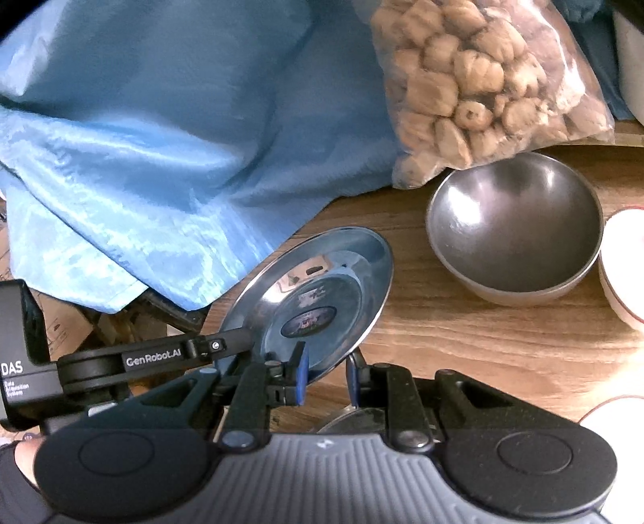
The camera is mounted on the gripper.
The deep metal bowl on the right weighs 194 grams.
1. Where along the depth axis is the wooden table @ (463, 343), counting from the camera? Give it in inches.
The wooden table @ (463, 343) sits about 7.4in away.
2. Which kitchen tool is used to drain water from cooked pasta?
A colander
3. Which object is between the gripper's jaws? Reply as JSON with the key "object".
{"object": "shiny round metal dish"}
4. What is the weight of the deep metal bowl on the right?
194 grams
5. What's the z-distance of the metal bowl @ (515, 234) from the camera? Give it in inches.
About 7.0in from the camera.
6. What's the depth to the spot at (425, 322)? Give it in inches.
I'd say 8.3in.
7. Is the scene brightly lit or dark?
It is brightly lit, with shiny highlights on the blue cloth and metal.
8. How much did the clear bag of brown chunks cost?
The photo doesn't show what the bag cost, so I can't tell.
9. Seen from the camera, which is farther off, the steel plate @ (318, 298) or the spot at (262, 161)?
It's the spot at (262, 161).
